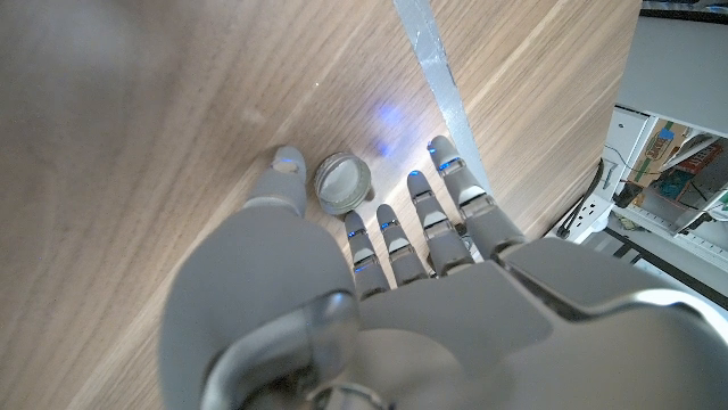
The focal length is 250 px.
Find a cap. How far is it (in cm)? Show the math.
Location: (341, 182)
Edges: (317, 195), (369, 169)
Span in pixels = sqrt((369 - 317)^2 + (195 - 169)^2) = 58 px
Real span: about 4.2 cm
Depth = focal length * real span / span in pixels = 250 * 4.2 / 58 = 18.1 cm
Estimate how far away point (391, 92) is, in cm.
16.3
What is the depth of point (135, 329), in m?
0.16
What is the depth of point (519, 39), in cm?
19.3
